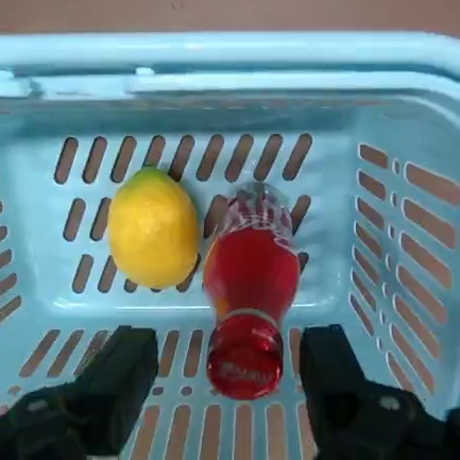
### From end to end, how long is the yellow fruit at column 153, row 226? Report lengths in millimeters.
Best guess, 87mm.

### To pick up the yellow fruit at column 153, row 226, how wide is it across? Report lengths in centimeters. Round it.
6cm wide.

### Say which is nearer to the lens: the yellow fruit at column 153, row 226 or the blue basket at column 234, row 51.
The blue basket, by the look of it.

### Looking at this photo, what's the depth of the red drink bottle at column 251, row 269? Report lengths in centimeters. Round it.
About 19cm from the camera.

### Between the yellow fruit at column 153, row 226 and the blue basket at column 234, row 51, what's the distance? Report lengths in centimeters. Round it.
Roughly 17cm in a straight line.

